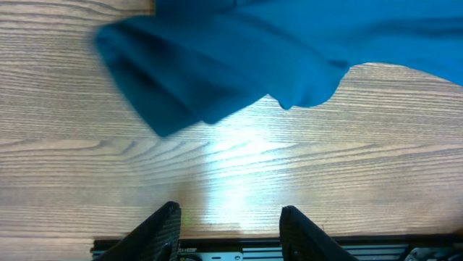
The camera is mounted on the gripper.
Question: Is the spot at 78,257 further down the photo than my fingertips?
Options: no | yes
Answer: yes

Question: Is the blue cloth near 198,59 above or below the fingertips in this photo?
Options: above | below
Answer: above

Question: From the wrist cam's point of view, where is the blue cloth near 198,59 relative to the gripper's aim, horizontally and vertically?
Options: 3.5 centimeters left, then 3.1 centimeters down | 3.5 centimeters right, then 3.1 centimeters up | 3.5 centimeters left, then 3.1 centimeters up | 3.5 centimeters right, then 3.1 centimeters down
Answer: 3.5 centimeters left, then 3.1 centimeters up

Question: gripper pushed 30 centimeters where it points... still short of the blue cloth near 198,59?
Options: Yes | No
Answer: No

